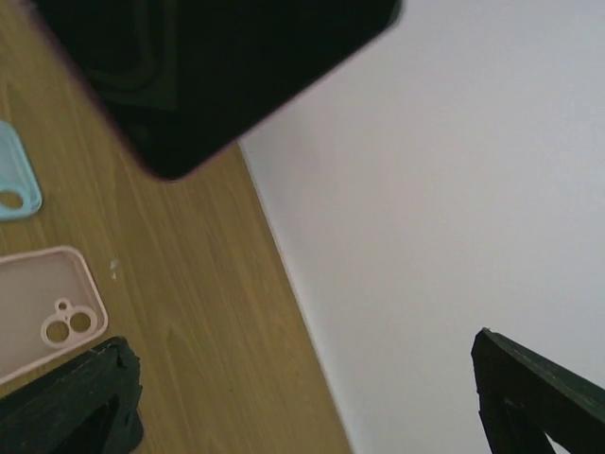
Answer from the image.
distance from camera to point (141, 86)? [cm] 11.3 centimeters
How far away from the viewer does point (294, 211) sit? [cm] 56.8 centimeters
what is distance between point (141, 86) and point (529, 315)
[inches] 19.1 inches
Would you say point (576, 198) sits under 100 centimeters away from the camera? yes
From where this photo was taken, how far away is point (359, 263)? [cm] 53.3 centimeters
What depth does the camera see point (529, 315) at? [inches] 17.4 inches
